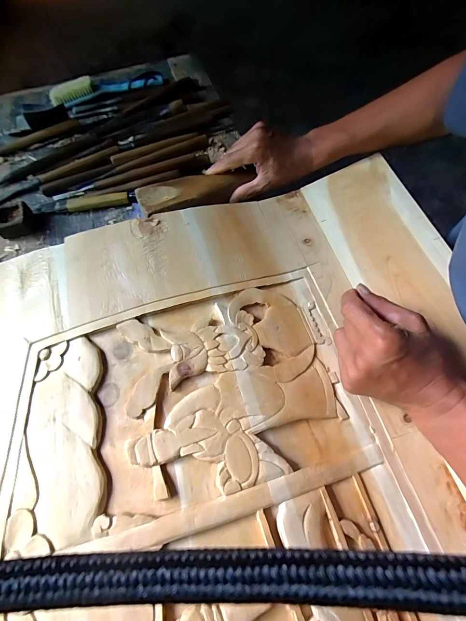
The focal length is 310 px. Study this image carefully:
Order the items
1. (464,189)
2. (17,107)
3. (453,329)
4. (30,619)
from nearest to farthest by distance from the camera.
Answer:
(30,619) → (453,329) → (17,107) → (464,189)

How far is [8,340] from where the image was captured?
34.1cm

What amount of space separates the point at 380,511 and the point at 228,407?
0.171 m

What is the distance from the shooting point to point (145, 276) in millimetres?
366

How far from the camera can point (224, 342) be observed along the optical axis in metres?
0.340

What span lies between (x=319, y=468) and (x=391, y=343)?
13.7cm

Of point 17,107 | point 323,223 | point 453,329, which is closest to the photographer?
point 453,329

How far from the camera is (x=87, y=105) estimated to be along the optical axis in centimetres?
62.4

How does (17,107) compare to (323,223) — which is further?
(17,107)

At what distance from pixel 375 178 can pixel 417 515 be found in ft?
1.379

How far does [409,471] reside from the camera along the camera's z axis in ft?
1.004

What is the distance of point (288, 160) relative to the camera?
45.0cm

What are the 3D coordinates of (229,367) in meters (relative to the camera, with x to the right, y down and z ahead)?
(-0.004, 0.060, 0.327)

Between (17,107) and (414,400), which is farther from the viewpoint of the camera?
(17,107)

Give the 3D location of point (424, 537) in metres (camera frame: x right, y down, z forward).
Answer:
(0.175, 0.208, 0.283)

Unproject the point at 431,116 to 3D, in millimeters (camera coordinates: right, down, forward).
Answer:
(268, -261, 417)

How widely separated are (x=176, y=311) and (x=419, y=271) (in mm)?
302

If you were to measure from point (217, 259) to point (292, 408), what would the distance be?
0.199m

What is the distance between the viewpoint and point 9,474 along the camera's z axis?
0.938 feet

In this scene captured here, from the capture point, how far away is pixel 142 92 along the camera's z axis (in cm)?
62.9

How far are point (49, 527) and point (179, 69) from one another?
842mm

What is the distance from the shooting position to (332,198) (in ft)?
1.505
